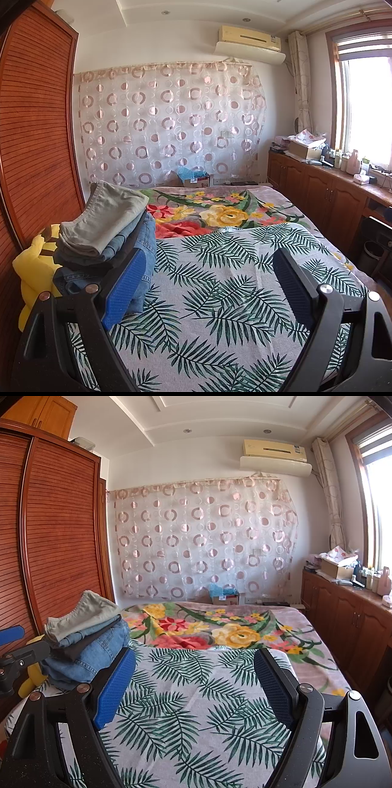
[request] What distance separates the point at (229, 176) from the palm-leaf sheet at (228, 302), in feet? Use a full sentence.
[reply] The real-world distance between the point at (229, 176) and the palm-leaf sheet at (228, 302) is approximately 6.7 ft.
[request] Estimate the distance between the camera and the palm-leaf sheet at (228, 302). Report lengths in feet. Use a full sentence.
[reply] The camera is separated from the palm-leaf sheet at (228, 302) by 1.0 ft.
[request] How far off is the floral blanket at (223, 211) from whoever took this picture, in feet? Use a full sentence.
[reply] The distance between the lens and the floral blanket at (223, 211) is 4.1 ft.
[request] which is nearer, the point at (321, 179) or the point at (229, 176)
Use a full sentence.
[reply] Depth-wise, of the point at (321, 179) and the point at (229, 176), the nearer is the point at (321, 179).
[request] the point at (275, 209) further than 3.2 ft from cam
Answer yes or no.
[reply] yes
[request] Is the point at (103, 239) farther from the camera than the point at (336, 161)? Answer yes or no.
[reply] no
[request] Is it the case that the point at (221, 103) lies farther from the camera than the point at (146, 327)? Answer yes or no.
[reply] yes
